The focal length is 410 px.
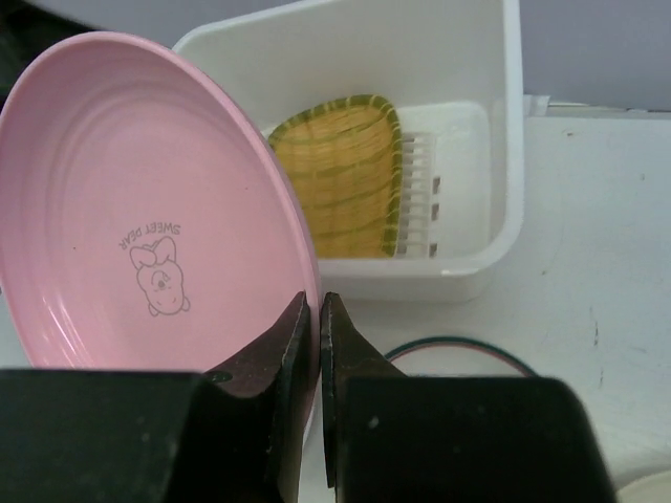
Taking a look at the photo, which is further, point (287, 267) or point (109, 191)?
point (109, 191)

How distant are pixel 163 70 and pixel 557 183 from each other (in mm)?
392

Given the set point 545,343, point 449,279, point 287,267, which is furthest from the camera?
point 545,343

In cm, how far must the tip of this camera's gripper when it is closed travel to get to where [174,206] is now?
7.2

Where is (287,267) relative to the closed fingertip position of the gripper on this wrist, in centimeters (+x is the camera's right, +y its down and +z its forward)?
(-1.2, -1.3, 0.4)

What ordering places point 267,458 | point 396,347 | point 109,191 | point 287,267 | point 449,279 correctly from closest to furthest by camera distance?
point 267,458, point 287,267, point 109,191, point 449,279, point 396,347

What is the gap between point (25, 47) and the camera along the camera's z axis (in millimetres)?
249

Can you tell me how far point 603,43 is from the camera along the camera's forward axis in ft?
1.246

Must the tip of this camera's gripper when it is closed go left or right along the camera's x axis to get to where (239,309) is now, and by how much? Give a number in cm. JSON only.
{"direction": "left", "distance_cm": 3.3}

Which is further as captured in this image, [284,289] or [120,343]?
[120,343]

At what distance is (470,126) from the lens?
44.5 centimetres

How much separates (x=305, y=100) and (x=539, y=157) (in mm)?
271

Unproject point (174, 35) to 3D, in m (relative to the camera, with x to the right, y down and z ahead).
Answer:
(-0.219, -0.303, 0.552)

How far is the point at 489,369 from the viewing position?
367mm

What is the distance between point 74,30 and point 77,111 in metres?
0.138

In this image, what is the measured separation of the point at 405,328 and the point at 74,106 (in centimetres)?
32.9

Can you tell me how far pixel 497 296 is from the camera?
1.289ft

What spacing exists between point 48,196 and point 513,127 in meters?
0.268

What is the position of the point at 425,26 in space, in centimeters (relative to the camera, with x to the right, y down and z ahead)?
(8.3, -21.5, 37.9)

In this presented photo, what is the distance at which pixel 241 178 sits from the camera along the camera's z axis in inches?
5.95

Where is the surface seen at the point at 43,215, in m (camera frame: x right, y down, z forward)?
(-0.140, -0.020, 0.194)

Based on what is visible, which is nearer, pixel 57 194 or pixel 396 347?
pixel 57 194

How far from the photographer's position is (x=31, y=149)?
0.182 meters

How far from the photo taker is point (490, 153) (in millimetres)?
423

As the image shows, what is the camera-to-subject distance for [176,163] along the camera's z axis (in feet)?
0.532

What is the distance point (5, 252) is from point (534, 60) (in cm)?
47.9

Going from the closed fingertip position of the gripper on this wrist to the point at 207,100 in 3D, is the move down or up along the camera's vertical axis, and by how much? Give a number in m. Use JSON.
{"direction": "up", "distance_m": 0.072}
